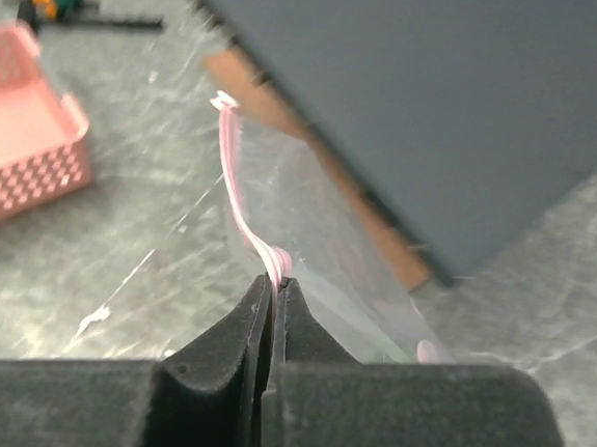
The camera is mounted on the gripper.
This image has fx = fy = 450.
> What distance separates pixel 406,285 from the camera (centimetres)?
51.0 cm
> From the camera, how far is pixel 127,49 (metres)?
0.659 m
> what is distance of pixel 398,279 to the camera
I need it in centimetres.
51.1 cm
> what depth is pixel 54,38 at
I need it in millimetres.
645 mm
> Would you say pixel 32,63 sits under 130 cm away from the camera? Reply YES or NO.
YES
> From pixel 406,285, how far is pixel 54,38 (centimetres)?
59.8 cm
